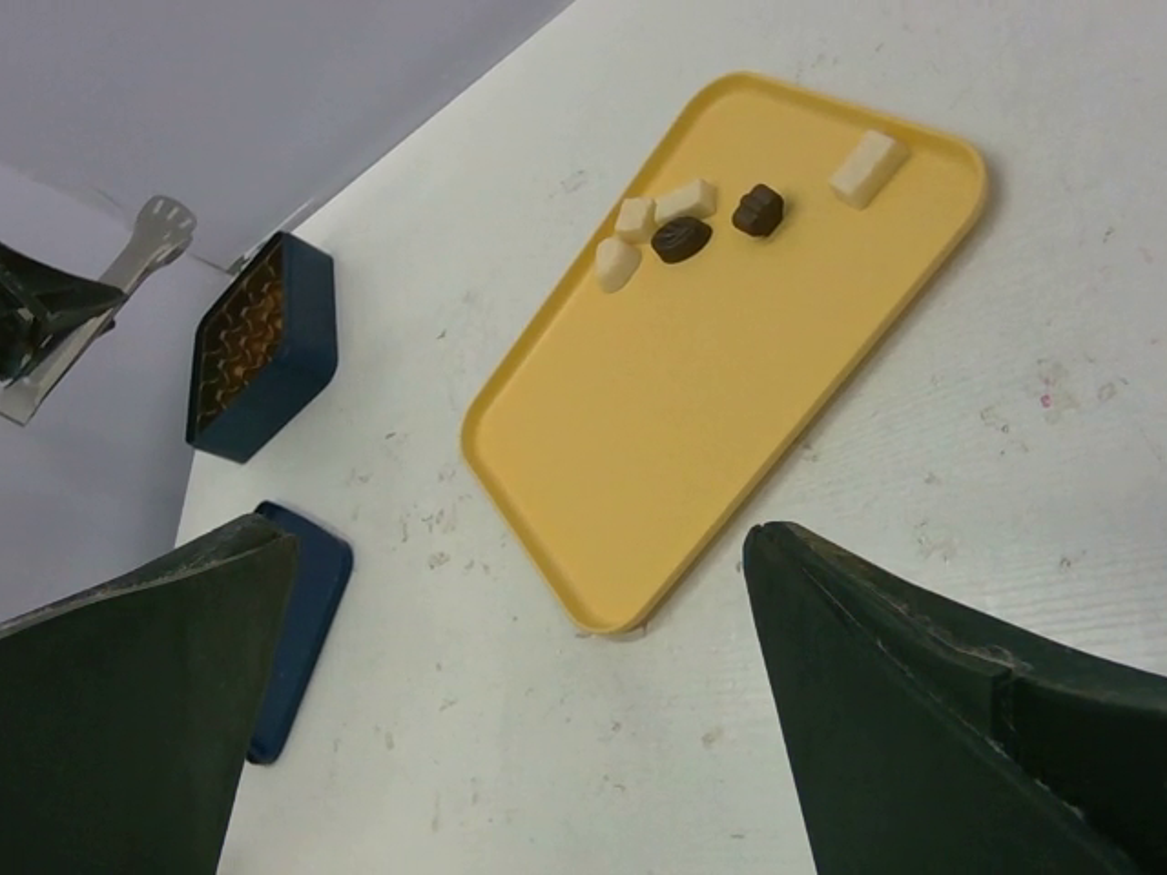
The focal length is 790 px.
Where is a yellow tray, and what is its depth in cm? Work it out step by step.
Position in the image: (662, 383)
Endpoints: (524, 544), (873, 111)
Apparent size = sqrt((873 - 524)^2 + (544 - 111)^2) = 556 px
True size: about 30.8 cm
Depth = focal length * true size / apparent size = 790 * 30.8 / 556 = 43.8 cm
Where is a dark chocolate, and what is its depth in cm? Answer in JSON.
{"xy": [679, 241], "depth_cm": 46.8}
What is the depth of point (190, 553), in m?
0.119
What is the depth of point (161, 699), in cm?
10.0
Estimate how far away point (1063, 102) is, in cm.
34.9
